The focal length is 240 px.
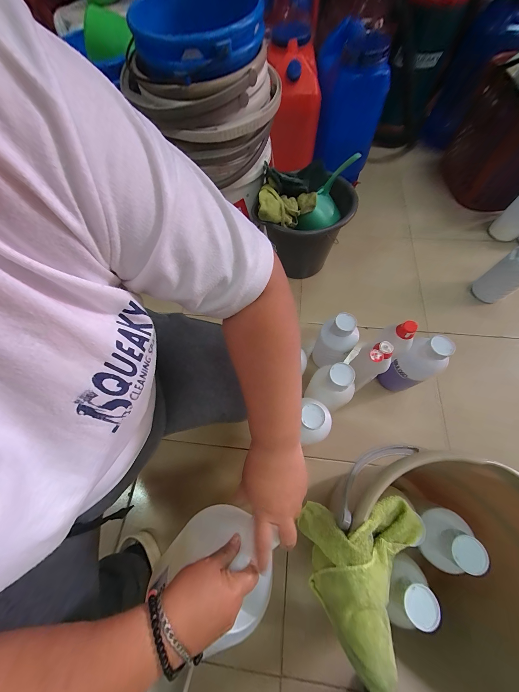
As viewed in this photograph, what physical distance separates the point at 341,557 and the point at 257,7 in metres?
0.887

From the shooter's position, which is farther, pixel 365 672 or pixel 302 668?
pixel 302 668

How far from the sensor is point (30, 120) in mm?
101

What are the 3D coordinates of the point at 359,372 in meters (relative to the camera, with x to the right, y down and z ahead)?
(0.230, 0.061, 0.553)

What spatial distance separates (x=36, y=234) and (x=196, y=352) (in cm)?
27.4

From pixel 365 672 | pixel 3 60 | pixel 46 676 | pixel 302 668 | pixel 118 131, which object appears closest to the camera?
pixel 3 60

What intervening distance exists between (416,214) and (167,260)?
4.204 feet

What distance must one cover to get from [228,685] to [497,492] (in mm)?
613

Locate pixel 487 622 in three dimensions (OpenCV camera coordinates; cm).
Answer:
(36.6, 44.2, 38.5)

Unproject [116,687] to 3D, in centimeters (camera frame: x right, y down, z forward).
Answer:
(-11.0, 26.4, 18.6)

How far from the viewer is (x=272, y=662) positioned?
1.579ft

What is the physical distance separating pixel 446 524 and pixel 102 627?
49.8 cm

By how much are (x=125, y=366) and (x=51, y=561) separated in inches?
11.92

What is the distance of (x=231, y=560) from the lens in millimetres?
268

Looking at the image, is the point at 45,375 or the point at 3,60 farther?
the point at 45,375

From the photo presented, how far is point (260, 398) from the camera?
0.255 meters

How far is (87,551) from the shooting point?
0.321 metres

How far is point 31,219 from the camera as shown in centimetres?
11.2

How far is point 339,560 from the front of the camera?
0.297m

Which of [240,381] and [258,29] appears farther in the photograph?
[258,29]

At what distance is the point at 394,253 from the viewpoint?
930 millimetres

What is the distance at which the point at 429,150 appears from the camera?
1.109m

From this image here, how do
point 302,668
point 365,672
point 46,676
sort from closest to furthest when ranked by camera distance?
point 46,676, point 365,672, point 302,668
